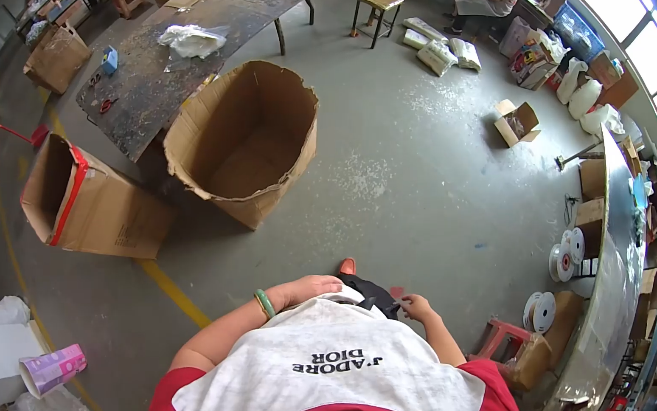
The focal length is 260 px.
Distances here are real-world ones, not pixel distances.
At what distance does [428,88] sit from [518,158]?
891 millimetres

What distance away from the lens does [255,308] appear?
16.49 inches

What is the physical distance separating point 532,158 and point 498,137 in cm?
38.0

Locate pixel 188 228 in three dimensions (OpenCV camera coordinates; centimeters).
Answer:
(-79.2, 13.1, 132.8)

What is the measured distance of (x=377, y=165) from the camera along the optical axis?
1530 millimetres

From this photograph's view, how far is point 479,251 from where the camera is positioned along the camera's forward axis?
1419mm

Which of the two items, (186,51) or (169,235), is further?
(169,235)

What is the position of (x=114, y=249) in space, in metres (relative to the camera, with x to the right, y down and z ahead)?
(-0.980, 0.206, 0.894)

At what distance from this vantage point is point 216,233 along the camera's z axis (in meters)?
1.349

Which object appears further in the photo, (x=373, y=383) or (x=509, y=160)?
(x=509, y=160)

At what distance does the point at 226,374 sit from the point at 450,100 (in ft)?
6.641

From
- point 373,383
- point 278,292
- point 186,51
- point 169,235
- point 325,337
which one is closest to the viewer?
point 373,383

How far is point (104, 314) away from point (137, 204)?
0.914 m

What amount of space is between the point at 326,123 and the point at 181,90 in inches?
35.78

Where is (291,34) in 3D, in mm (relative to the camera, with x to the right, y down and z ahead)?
(-254, -1303, 1660)

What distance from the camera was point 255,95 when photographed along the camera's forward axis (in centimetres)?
114.8

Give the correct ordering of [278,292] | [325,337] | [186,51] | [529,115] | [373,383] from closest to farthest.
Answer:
[373,383], [325,337], [278,292], [186,51], [529,115]

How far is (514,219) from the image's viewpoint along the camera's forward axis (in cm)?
148.7

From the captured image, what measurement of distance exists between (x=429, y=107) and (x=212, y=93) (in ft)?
4.660

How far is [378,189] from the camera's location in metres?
1.491

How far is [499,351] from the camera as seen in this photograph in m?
1.278

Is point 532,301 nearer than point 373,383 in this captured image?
No

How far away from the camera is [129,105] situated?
87.1 cm
